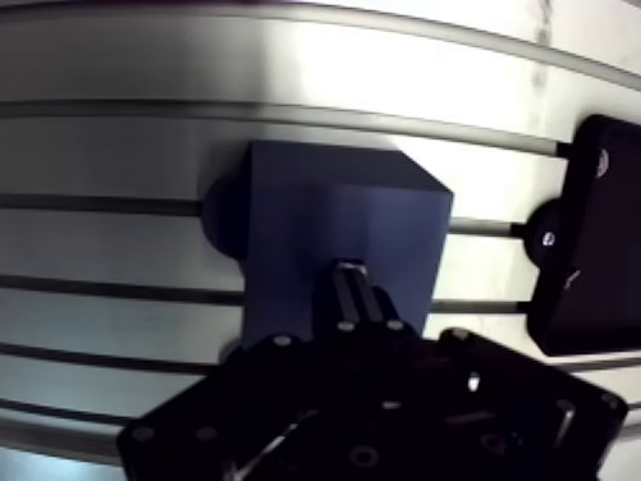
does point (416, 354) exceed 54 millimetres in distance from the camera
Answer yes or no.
yes
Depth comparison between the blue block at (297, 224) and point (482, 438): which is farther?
the blue block at (297, 224)
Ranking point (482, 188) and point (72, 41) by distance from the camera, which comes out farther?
point (482, 188)
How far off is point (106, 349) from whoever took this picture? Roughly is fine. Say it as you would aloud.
two hundred sixty-five millimetres
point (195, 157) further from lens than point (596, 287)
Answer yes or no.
no
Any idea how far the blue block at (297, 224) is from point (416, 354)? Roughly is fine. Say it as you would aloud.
seventy millimetres
